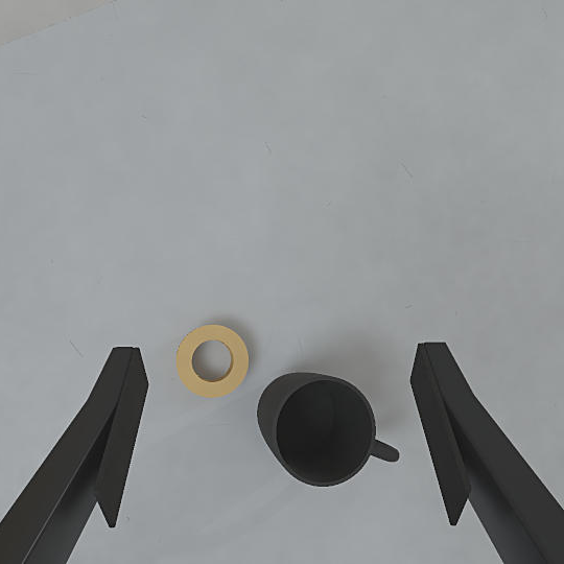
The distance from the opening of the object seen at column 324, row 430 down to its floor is 73 millimetres.
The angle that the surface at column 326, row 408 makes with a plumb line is 90°.
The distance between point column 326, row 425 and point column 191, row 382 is 116 millimetres.
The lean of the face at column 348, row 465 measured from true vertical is 1°.
